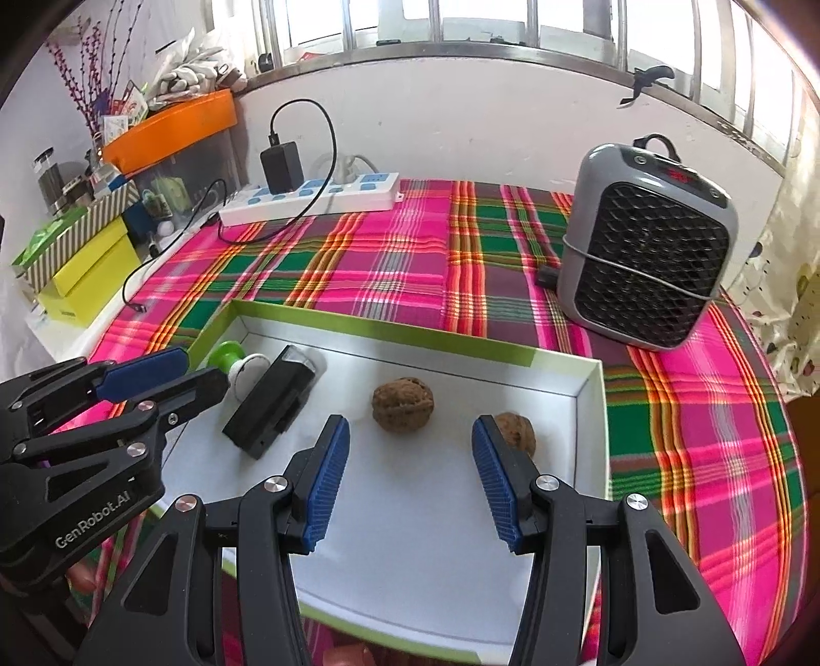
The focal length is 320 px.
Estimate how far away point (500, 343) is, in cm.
15.6
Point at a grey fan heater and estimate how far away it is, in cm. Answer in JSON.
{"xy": [650, 230], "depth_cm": 13.0}
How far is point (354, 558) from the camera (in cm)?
12.1
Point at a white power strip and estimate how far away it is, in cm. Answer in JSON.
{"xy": [251, 204], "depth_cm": 35.6}
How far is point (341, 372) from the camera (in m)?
0.193
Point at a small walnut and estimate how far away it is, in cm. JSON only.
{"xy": [403, 403], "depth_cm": 14.9}
